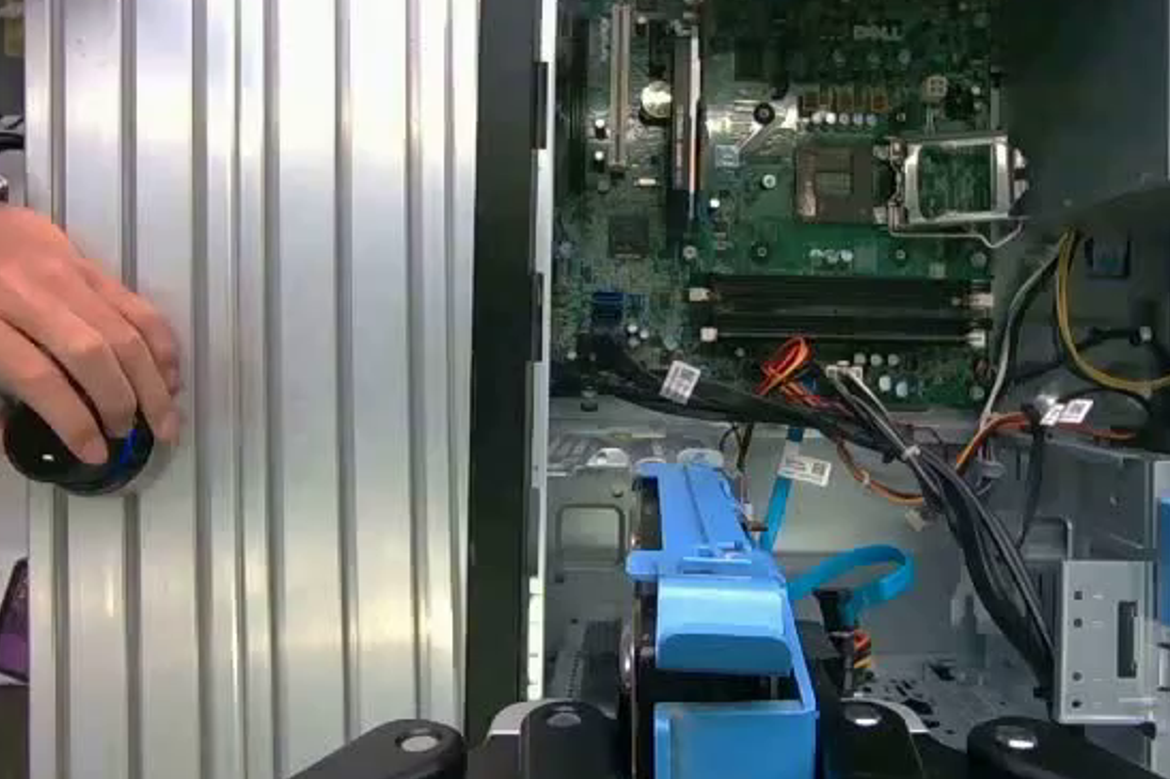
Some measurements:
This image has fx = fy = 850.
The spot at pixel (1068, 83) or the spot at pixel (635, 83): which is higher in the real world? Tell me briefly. It's the spot at pixel (1068, 83).
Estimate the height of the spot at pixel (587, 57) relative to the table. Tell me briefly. Its height is 1.8 cm.
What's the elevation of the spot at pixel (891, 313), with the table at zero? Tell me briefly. Its height is 2.2 cm.
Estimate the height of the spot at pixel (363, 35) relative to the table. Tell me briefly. It's 0.0 cm up.
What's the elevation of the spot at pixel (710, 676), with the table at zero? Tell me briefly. Its height is 35.3 cm.
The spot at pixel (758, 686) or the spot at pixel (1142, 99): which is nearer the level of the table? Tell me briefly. It's the spot at pixel (1142, 99).
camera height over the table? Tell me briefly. It's 46.9 cm up.
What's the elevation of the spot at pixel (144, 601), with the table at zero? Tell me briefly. It's 0.0 cm up.
